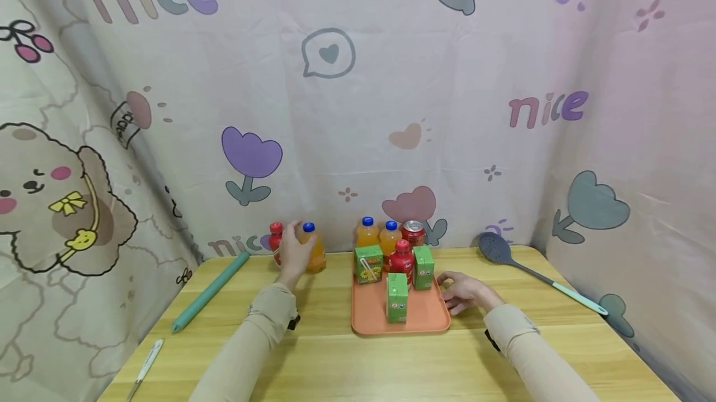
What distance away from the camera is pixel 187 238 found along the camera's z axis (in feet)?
2.405

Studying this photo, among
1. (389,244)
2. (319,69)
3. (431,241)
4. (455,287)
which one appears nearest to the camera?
(319,69)

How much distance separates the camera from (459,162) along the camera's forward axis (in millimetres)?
664

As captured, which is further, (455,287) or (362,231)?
(362,231)

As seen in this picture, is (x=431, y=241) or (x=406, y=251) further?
(x=431, y=241)

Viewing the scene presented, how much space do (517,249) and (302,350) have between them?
0.670 m

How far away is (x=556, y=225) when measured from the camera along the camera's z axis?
0.703 metres

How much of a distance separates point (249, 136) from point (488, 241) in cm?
71.8

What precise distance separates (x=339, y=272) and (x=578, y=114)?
2.410ft

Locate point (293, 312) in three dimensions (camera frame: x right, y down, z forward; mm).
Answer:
(-134, 233, 482)

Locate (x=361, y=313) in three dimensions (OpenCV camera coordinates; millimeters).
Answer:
(-9, 290, 596)

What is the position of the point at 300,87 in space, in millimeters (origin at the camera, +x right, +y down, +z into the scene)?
(-134, -259, 536)

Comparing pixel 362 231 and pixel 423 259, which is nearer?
pixel 423 259

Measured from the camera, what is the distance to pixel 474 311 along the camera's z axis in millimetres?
583

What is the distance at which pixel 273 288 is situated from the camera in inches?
19.00

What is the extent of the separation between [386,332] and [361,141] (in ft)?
1.556

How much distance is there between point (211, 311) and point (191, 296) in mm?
90

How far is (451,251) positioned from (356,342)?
0.413m

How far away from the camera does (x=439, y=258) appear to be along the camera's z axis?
0.781 m

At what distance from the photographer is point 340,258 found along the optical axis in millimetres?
795

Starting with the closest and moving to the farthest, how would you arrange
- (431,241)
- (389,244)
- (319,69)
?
(319,69)
(389,244)
(431,241)

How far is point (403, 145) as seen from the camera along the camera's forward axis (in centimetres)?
62.6

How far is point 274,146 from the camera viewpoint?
0.604 m
